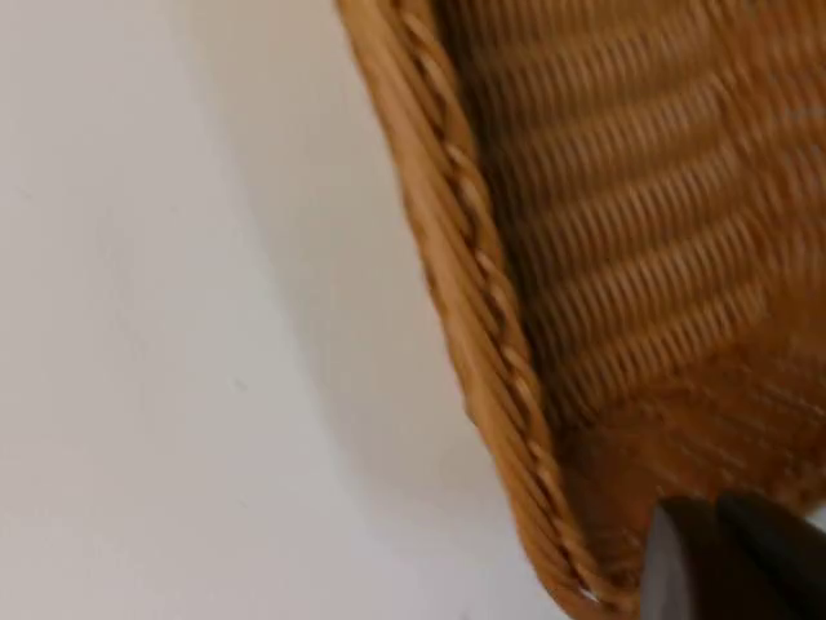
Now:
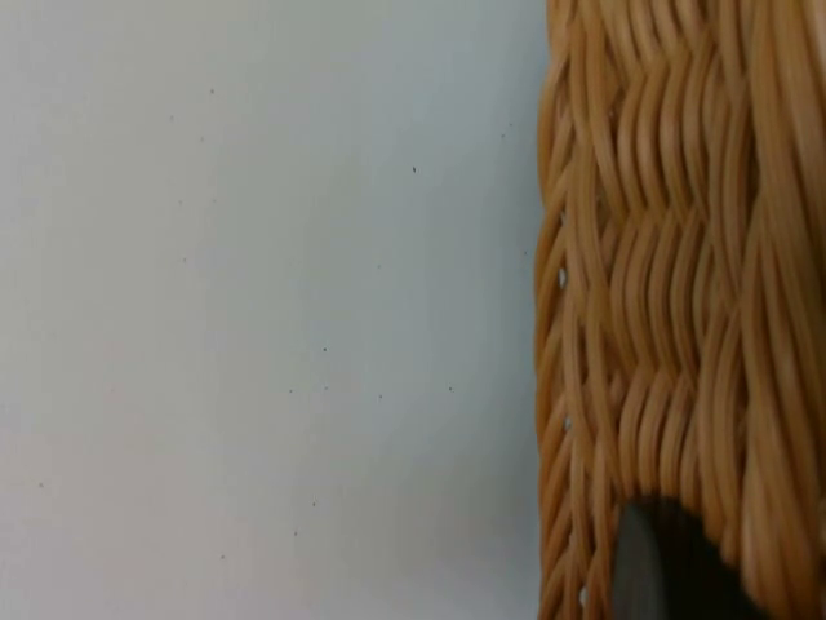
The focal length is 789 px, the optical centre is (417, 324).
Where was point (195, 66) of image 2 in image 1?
out of view
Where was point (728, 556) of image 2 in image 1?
on the gripper
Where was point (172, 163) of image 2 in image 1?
out of view
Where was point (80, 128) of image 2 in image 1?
out of view
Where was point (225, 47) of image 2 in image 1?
out of view
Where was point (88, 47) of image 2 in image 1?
out of view
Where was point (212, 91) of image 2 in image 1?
out of view
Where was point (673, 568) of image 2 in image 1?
on the gripper
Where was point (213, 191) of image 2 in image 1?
out of view
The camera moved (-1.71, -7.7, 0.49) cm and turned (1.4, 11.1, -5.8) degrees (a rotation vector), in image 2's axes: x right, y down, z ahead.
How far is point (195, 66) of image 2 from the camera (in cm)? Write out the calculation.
Same point in image 1: out of view, so can't triangulate
Depth ≈ 21.3 cm
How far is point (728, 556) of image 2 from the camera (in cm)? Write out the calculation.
Same point in image 1: it moves with the camera, so can't triangulate
Depth ≈ 10.0 cm
